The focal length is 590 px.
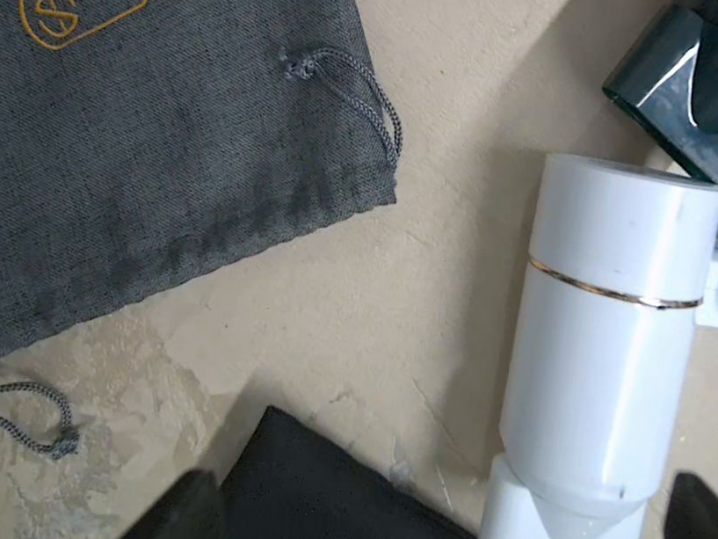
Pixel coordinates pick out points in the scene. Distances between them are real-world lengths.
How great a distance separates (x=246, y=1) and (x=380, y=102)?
0.223 feet

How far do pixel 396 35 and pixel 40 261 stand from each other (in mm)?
171

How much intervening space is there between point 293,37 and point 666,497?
259 millimetres

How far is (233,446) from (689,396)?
0.689ft

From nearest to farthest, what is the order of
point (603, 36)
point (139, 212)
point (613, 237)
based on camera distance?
1. point (613, 237)
2. point (603, 36)
3. point (139, 212)

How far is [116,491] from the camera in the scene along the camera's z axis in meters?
0.300

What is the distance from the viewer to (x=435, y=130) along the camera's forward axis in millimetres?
248

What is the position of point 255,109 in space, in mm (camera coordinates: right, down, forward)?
(-42, -64, 250)

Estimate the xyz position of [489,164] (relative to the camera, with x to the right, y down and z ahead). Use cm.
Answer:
(5.7, -4.3, 25.0)

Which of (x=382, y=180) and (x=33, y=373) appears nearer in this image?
(x=382, y=180)

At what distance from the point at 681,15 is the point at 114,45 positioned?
22.2 centimetres

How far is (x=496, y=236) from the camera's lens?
0.257 m

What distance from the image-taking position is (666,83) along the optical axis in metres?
0.195

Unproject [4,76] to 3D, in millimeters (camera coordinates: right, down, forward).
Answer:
(-142, -76, 256)

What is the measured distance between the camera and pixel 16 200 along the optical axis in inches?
10.53

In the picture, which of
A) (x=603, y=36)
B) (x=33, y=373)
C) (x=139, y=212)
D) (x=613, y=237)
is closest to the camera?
(x=613, y=237)

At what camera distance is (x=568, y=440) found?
0.217 m

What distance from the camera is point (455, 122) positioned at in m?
0.247

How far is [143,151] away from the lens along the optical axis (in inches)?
10.17

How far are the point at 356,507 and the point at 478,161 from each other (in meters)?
0.151

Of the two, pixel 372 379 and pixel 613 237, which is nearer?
pixel 613 237

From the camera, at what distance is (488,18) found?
0.770 ft

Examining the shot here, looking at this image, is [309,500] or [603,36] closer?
[603,36]
